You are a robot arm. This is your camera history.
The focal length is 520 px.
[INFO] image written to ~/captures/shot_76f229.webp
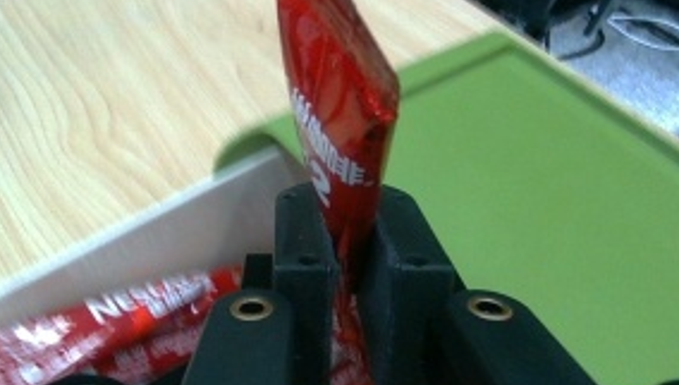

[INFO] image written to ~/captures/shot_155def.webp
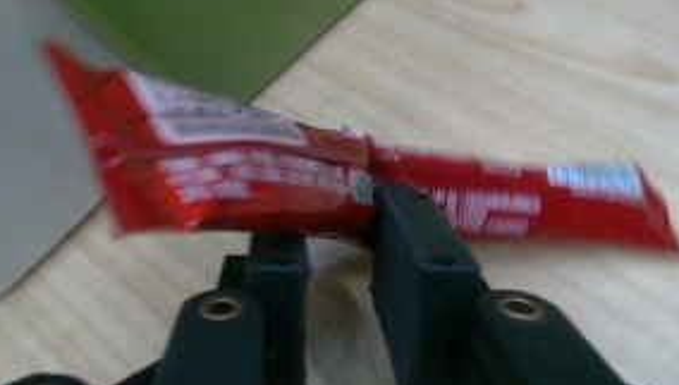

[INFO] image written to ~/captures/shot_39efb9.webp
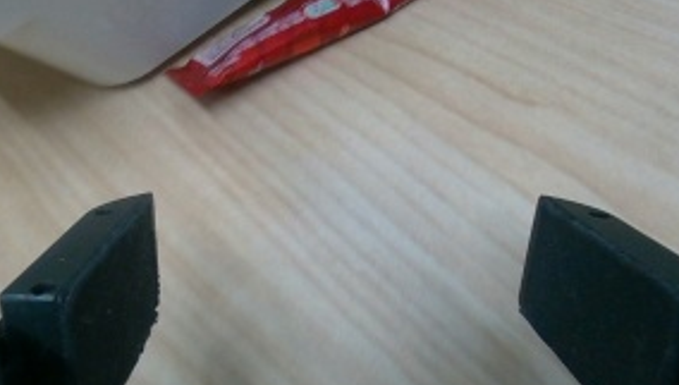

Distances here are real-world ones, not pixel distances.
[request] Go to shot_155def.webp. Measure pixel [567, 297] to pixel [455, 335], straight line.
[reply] 61 millimetres
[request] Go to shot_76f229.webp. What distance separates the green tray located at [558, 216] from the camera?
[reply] 165 millimetres
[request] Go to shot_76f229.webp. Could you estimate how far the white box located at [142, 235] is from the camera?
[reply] 151 millimetres
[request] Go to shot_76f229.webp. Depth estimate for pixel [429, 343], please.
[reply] 79 millimetres
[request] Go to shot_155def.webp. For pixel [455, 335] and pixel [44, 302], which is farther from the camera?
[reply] pixel [44, 302]
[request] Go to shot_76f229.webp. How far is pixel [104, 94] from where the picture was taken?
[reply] 341 millimetres
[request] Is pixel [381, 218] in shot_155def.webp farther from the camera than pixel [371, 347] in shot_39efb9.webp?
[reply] no
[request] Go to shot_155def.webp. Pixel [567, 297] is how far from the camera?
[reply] 125 millimetres
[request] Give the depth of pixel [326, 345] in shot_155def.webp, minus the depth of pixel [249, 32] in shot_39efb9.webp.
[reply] -54 millimetres
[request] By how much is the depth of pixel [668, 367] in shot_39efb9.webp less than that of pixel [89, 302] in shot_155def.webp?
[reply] 45 millimetres
